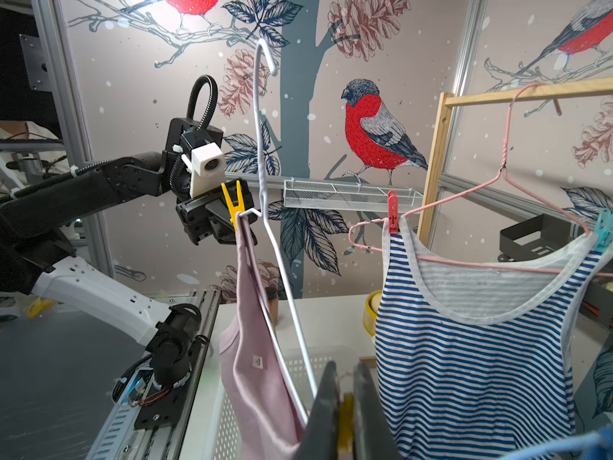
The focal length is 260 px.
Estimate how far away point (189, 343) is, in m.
0.523
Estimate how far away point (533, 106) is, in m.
0.628
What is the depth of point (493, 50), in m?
0.726
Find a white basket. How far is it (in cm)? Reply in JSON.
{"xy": [305, 194], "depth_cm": 75.7}
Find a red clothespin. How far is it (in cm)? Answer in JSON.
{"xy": [392, 225], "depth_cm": 37.4}
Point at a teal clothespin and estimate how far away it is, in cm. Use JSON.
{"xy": [609, 219], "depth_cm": 33.9}
